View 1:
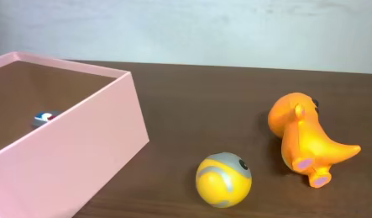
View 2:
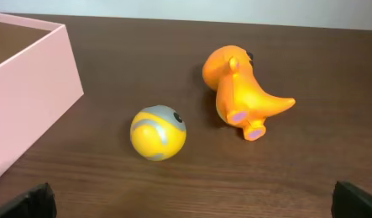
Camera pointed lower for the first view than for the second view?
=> no
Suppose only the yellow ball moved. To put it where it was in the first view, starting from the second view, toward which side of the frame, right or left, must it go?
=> right
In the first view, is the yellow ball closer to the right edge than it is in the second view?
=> yes
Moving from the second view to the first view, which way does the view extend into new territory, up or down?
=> up
